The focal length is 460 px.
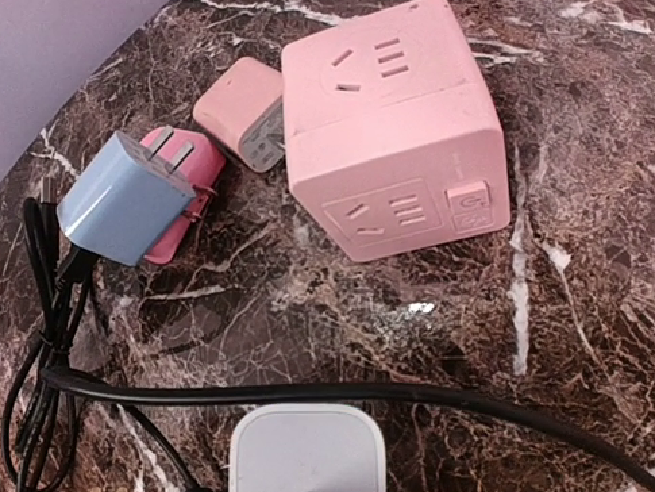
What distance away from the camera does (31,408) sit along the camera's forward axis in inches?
8.07

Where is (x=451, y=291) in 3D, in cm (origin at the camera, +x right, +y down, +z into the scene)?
(4.3, 1.5, 15.4)

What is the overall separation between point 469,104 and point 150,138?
171mm

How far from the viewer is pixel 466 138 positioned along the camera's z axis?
0.11 meters

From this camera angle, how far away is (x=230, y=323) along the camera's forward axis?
0.18 m

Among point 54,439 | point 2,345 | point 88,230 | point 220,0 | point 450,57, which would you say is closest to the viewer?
point 450,57

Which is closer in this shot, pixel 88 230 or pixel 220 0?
pixel 88 230

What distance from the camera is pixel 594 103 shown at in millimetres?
160

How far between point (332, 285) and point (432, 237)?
0.137ft

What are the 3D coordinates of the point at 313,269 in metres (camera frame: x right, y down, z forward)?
(-0.005, 0.009, 0.178)

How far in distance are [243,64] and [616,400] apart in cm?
20.4

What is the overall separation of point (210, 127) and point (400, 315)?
0.387 feet

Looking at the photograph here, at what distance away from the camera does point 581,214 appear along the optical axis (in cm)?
14.6

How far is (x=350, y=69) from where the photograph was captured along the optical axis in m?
0.13

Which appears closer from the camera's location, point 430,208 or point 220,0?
point 430,208

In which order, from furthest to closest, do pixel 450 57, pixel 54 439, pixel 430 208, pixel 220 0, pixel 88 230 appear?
pixel 220 0 → pixel 54 439 → pixel 88 230 → pixel 430 208 → pixel 450 57

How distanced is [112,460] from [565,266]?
202 millimetres

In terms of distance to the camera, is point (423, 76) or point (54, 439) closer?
point (423, 76)

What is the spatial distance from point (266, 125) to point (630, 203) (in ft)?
0.48

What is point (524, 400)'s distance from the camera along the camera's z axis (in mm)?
130

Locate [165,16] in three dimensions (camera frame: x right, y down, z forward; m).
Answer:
(-0.126, -0.183, 0.322)

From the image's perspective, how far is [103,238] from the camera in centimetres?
16.7

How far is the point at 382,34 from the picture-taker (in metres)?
0.13
